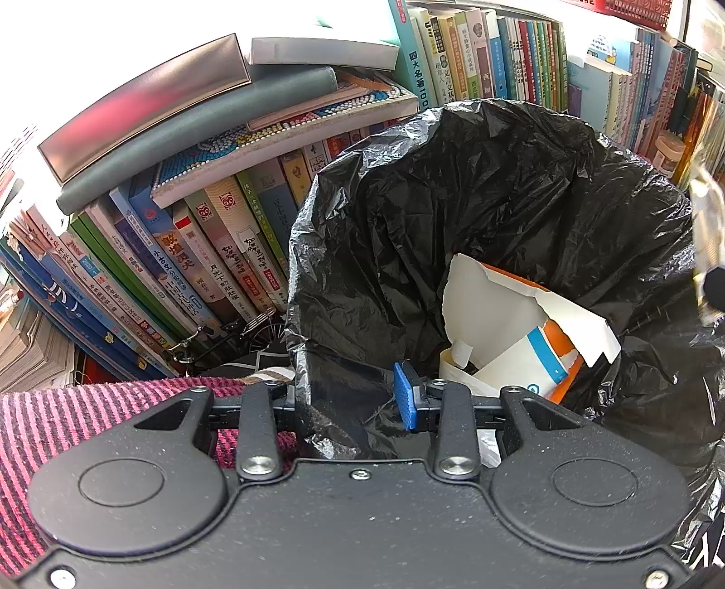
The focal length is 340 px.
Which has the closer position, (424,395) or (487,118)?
(424,395)

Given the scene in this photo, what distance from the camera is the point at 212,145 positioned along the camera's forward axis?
209mm

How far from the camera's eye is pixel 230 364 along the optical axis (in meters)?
0.331

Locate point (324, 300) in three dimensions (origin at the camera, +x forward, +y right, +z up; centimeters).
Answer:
(13.6, -1.4, -0.4)

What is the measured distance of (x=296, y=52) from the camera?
16.7 cm

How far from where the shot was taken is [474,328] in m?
0.303

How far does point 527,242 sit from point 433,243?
3.54 inches

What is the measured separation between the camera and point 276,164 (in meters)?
0.230

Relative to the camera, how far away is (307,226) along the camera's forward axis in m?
0.138

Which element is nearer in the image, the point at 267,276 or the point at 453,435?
the point at 453,435

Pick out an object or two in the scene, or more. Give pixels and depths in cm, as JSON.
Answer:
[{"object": "black bin liner", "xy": [476, 218], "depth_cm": 25.8}]

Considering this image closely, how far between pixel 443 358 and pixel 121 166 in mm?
298

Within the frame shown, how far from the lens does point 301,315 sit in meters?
0.118

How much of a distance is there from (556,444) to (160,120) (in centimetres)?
25.5

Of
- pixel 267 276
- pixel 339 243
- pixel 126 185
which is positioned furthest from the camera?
pixel 267 276

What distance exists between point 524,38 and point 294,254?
1.035 feet

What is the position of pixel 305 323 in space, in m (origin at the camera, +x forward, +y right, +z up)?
(0.118, -0.019, -0.012)

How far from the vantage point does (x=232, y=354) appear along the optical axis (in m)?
0.335
